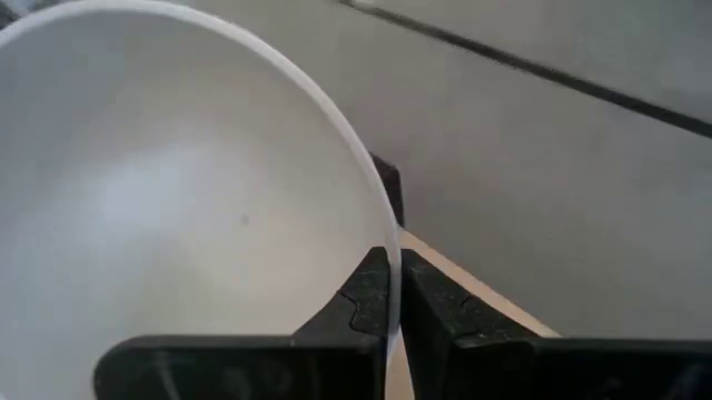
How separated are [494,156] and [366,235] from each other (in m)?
1.209

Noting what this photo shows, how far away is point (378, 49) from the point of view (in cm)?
139.4

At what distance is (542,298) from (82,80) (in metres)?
1.177

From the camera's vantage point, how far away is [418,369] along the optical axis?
7.8 cm

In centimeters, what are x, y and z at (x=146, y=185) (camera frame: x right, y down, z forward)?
(-8.2, -0.7, 13.8)

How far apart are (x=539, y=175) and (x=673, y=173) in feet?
1.130

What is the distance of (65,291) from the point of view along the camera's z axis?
13.4 centimetres

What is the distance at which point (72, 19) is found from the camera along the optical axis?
10.1 cm

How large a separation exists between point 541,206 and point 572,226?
105 mm

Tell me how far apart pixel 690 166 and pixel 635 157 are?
125 millimetres

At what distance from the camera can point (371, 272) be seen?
3.36 inches

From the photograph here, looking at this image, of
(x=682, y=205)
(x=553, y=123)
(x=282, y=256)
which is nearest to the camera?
(x=282, y=256)

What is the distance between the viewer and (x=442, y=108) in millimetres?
1316

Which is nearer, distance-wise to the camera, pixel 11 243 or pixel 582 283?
pixel 11 243

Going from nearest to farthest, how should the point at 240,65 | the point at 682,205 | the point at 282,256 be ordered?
1. the point at 240,65
2. the point at 282,256
3. the point at 682,205

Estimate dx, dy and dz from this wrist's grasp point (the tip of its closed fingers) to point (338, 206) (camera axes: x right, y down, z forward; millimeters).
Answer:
(-18, -17, 10)

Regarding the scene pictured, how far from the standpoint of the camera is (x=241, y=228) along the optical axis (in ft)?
0.455

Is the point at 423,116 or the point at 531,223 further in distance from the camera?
the point at 423,116

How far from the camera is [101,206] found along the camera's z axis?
5.40 inches

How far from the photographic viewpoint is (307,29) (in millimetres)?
1457

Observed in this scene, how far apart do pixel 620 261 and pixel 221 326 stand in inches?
46.99

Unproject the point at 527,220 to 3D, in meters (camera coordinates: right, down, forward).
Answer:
(0.532, 0.058, 1.136)

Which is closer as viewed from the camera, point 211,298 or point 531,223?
point 211,298

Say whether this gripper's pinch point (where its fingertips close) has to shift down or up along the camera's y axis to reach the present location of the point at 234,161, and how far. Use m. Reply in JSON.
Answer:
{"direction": "up", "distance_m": 0.034}

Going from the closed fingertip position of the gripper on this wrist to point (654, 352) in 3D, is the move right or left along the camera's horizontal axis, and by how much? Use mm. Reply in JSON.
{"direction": "right", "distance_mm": 18}

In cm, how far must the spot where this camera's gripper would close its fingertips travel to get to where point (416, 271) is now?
2.4

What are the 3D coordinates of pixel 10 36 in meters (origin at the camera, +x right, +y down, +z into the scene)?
(-0.099, -0.047, 0.101)
